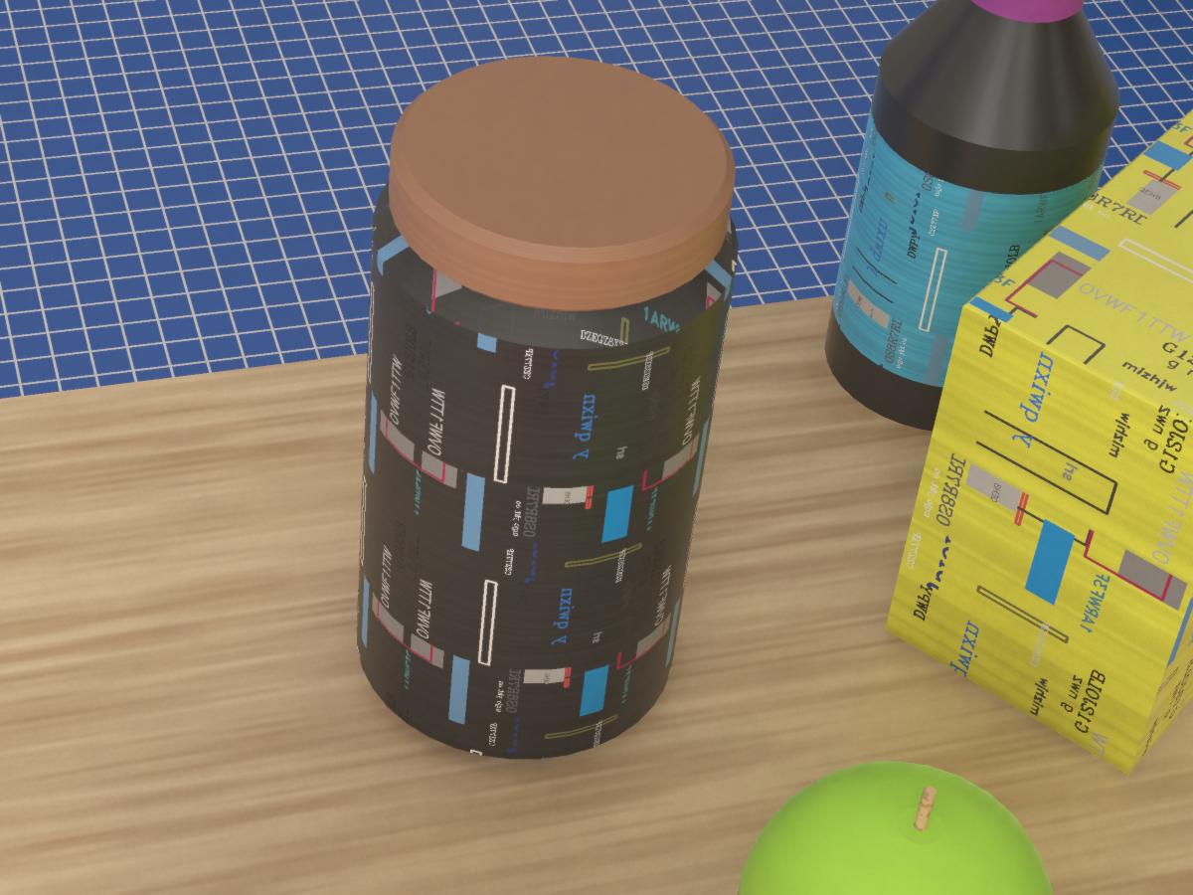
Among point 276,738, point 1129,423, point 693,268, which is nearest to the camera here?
point 693,268

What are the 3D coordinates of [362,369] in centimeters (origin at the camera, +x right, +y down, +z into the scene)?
(-6.0, -2.0, 64.7)

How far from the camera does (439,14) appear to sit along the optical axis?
6.326 feet

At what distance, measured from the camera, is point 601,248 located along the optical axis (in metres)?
0.461

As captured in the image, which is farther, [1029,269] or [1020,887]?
[1029,269]

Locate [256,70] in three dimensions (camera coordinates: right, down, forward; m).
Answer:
(-0.249, -0.276, 1.851)

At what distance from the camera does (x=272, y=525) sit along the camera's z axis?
0.602m

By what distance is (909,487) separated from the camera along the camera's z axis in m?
0.633

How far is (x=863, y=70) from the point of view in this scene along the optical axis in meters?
1.924

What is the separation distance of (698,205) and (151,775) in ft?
0.581

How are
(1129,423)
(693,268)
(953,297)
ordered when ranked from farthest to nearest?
(953,297) > (1129,423) > (693,268)

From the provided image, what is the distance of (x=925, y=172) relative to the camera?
1.977 feet

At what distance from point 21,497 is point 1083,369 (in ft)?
0.829

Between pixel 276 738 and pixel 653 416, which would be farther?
pixel 276 738

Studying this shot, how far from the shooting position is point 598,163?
18.90 inches

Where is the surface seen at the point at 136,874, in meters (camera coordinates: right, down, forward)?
(-0.095, 0.088, 0.523)

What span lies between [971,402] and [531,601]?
10.5cm

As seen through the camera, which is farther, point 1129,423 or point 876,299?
point 876,299

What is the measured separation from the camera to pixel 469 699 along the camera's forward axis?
537 millimetres

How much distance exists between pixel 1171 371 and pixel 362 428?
0.210 meters

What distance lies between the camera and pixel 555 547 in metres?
0.505

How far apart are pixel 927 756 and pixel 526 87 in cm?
18.0

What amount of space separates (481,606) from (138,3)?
1467 mm
